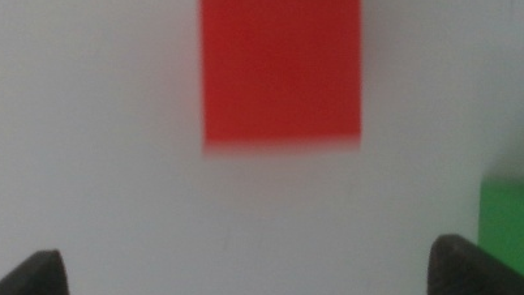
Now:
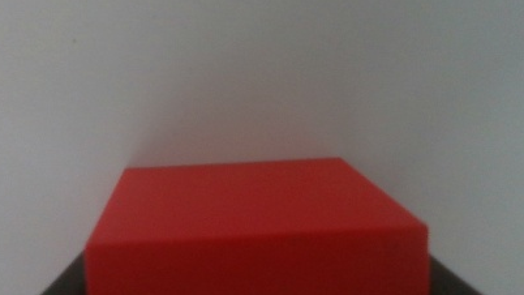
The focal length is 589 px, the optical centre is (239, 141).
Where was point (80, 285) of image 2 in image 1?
on the gripper
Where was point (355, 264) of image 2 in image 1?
[330, 40]
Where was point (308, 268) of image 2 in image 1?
[306, 41]
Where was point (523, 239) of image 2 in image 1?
[453, 86]
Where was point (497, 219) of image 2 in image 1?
[436, 72]
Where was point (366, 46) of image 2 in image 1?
out of view
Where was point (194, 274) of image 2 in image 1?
[249, 41]
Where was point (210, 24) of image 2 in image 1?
out of view
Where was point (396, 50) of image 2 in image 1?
out of view
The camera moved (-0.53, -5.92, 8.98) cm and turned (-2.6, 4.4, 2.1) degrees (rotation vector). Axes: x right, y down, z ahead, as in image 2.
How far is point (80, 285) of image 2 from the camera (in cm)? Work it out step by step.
Match in image 1: it moves with the camera, so can't triangulate
Estimated depth ~ 9.8 cm
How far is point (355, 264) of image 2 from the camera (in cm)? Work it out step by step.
Match in image 1: (330, 40)
Lens distortion: small
Without the rotation = (330, 40) rotated by (2.6, -4.4, -2.1) degrees = (281, 11)
Disparity in y = 11 - 264 = -253 px
Pixels from centre = 11 - 141 = -130 px
Depth = (focal length * move down - pixels from centre * move ahead) / disparity = (589 * (-5.92) - (-130) * 8.98) / (-253) = (-3486.88 - (-1167.4)) / (-253) = -2319.48 / (-253) = 9.2 cm
